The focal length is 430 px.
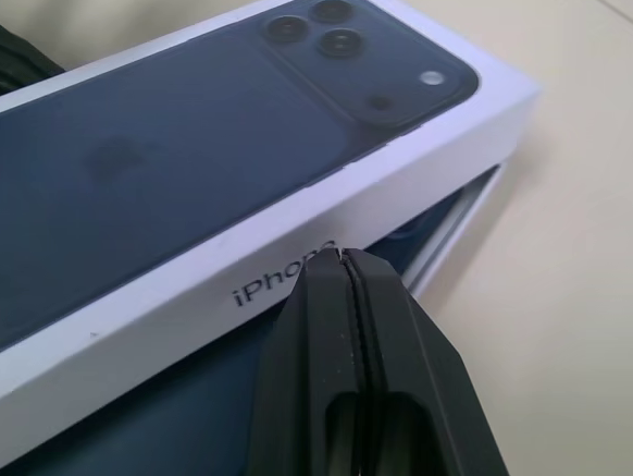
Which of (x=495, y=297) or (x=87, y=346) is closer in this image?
(x=87, y=346)

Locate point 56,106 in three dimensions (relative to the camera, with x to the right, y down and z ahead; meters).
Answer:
(-0.072, -0.037, 0.116)

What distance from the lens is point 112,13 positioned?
0.619ft

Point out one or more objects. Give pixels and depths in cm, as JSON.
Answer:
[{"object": "phone", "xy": [423, 229], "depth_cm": 13.1}]

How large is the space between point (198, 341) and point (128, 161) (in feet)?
0.154

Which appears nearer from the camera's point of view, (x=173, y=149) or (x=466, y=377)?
(x=466, y=377)

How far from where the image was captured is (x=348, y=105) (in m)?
0.113

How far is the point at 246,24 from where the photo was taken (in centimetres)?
13.6

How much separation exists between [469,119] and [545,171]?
55 millimetres

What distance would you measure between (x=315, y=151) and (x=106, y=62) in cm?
7.4

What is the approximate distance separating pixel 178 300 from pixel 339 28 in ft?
0.320

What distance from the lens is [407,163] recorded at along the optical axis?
4.10 inches

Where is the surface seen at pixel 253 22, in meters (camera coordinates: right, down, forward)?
(-0.020, -0.069, 0.136)

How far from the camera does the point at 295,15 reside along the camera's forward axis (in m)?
0.137

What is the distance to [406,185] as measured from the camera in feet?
0.362

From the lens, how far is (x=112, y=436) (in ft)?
0.314

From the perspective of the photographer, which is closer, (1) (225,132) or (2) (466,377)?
(2) (466,377)

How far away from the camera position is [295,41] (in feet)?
0.424
